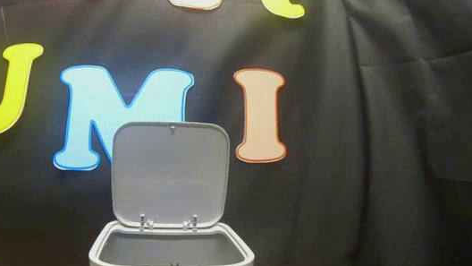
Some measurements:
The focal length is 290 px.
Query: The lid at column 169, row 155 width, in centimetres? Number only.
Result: 20.1
